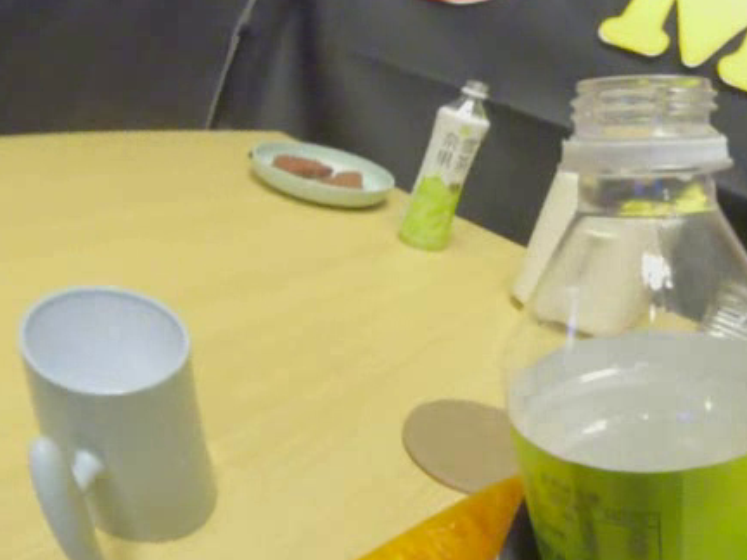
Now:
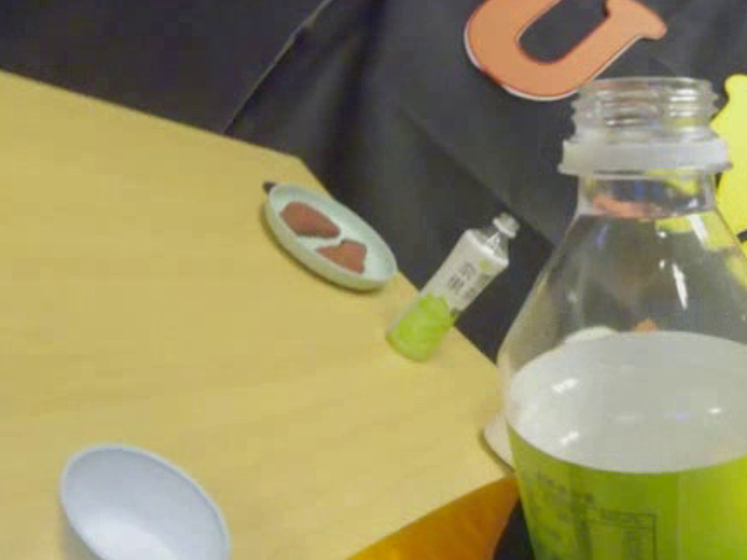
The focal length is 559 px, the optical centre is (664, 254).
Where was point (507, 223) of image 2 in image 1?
[476, 87]
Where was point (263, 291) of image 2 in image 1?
[268, 221]
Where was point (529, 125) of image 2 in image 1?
[480, 20]
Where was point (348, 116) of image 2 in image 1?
[313, 76]
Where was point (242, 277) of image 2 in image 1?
[246, 215]
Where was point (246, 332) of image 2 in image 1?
[255, 250]
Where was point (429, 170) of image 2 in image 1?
[403, 92]
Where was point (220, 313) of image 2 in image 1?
[227, 241]
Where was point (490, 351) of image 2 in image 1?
[517, 237]
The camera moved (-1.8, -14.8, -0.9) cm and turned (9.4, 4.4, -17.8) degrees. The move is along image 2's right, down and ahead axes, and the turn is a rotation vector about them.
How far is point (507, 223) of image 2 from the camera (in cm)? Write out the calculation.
Same point in image 1: (476, 87)
Lens distortion: too large to triangulate
Depth ~ 65.1 cm
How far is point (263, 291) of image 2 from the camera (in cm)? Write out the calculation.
Same point in image 1: (268, 221)
Lens distortion: too large to triangulate
Depth ~ 49.2 cm
